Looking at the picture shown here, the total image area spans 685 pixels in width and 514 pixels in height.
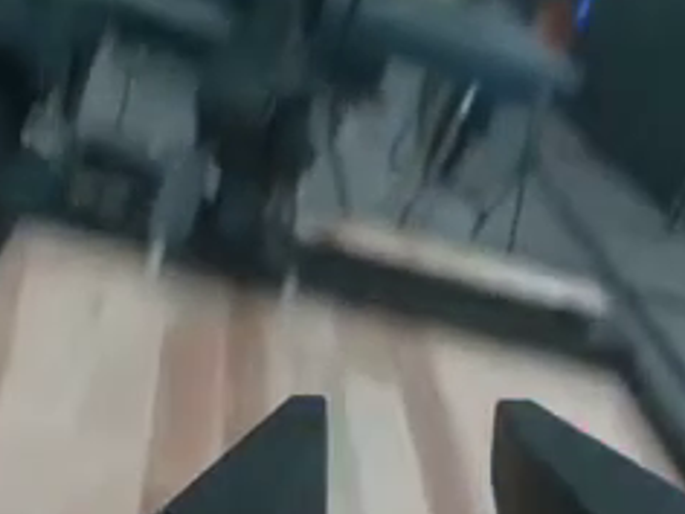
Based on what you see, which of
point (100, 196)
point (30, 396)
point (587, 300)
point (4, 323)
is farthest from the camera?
point (587, 300)

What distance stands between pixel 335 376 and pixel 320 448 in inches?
23.05

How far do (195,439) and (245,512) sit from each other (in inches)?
19.63

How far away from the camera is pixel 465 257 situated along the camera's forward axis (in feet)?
3.055

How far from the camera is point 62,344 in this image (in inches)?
23.48

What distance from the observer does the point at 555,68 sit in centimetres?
130.2

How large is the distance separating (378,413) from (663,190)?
3982 mm

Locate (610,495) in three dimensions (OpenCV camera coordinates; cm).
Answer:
(2.2, 2.0, 7.9)

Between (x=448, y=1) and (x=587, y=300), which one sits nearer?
(x=587, y=300)

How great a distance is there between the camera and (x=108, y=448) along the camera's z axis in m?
0.527

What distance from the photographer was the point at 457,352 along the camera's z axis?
773mm

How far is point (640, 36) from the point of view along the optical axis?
4.521m

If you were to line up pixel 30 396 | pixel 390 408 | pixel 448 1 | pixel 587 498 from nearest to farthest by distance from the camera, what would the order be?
1. pixel 587 498
2. pixel 30 396
3. pixel 390 408
4. pixel 448 1

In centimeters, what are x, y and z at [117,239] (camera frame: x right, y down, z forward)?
(-17.6, -1.3, 73.7)

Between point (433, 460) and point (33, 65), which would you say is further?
point (433, 460)

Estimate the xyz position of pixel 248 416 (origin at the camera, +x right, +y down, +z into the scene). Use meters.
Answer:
(-0.060, 0.101, 0.597)

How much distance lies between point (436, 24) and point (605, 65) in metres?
3.660

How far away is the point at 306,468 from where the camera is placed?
0.280 feet

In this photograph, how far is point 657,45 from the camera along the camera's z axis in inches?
173.44

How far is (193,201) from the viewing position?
2.467 ft

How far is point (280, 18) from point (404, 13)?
64.3cm

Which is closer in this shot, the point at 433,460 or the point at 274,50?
the point at 433,460
